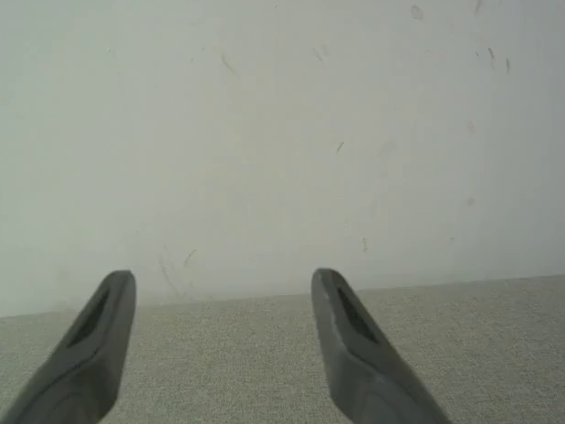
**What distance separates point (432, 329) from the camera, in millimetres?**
357 mm

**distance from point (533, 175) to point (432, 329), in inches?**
11.0 in

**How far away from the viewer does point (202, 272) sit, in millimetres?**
563 mm

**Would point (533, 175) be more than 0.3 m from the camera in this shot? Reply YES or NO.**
YES

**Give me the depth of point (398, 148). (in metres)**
0.515 m

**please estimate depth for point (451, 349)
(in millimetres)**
331 mm

